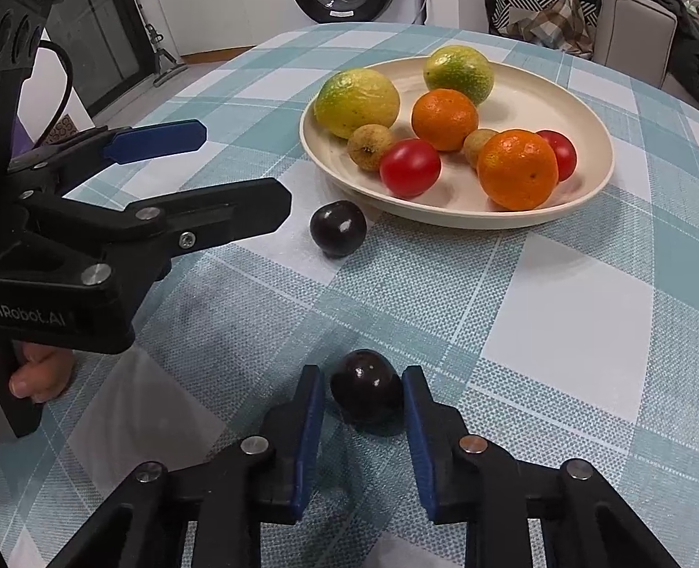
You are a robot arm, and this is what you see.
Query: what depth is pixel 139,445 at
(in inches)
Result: Somewhere near 5.1 inches.
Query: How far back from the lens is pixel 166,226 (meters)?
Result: I'd estimate 0.085 meters.
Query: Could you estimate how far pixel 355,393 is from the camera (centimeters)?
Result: About 11.2 centimeters.
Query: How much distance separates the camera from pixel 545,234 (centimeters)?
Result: Around 16.1 centimeters.
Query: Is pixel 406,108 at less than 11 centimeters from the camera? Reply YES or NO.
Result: NO
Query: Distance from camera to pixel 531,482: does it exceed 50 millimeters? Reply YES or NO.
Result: YES
